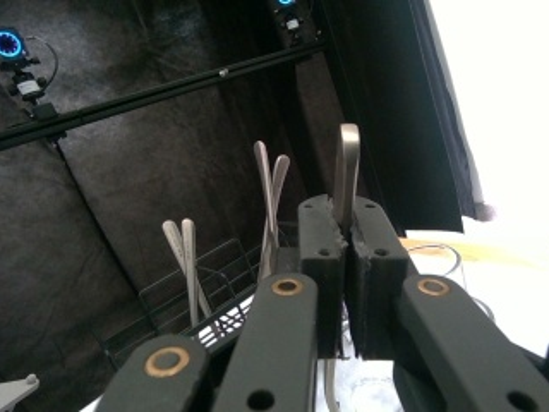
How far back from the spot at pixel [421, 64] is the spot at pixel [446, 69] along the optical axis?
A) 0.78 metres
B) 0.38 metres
B) 0.38 metres

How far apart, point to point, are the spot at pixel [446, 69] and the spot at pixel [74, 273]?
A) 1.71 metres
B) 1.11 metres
A) 1.71 metres

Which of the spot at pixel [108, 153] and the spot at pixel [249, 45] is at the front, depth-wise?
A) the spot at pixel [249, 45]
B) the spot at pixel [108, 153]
B) the spot at pixel [108, 153]

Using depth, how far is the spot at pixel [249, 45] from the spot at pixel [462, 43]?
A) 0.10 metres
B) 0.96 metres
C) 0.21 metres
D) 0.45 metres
B) 0.96 metres

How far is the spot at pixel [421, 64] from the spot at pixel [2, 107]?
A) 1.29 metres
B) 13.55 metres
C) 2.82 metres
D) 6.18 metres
A) 1.29 metres

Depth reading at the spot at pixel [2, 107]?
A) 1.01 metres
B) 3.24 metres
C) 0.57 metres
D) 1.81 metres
A) 1.01 metres

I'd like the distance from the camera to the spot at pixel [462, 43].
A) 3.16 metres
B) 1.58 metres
B) 1.58 metres

